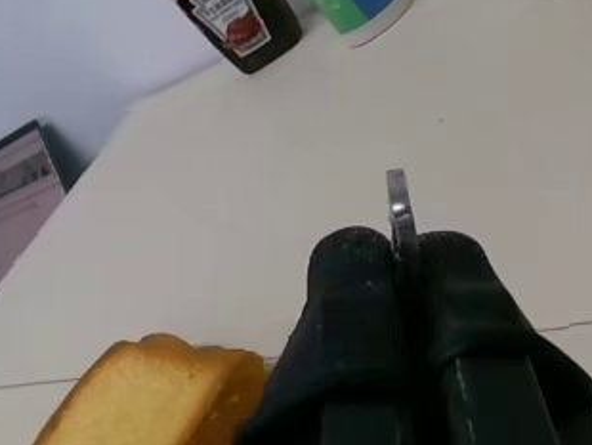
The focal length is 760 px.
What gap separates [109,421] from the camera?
0.348 m

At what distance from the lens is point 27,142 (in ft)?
3.211

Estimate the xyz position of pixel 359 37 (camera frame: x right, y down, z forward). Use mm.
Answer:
(45, -130, 526)

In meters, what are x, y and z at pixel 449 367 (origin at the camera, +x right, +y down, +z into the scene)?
(0.014, 0.013, 0.068)

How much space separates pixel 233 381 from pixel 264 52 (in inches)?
15.14

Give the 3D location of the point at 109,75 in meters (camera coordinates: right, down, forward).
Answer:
(-0.208, -0.164, 0.844)

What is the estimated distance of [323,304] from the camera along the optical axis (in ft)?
0.250

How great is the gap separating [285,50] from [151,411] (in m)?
0.381

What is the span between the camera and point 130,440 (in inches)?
12.76

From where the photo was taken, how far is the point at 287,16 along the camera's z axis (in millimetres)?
625

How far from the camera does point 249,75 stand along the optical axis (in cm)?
65.3

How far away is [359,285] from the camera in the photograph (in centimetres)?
8.0

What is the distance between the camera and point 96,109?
0.899 metres

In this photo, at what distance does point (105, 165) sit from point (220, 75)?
0.149m

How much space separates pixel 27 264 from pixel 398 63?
0.404 meters

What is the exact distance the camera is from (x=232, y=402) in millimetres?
306
